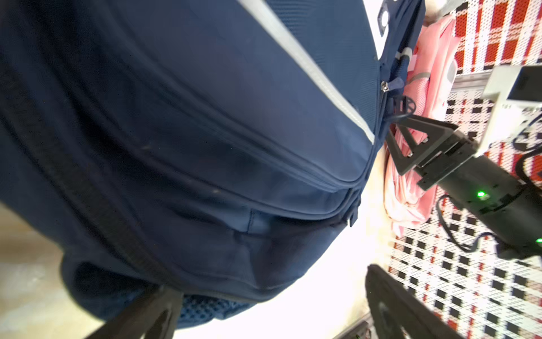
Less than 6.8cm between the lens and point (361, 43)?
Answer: nope
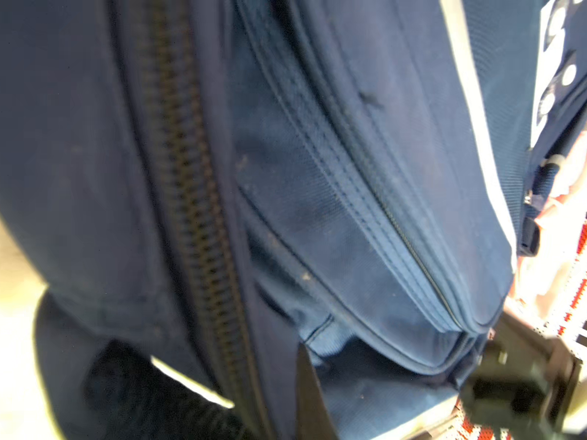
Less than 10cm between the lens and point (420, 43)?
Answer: yep
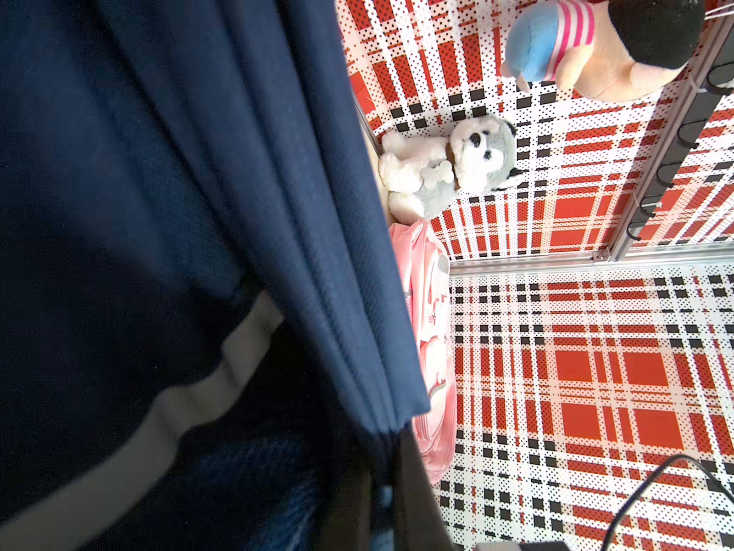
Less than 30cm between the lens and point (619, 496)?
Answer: nope
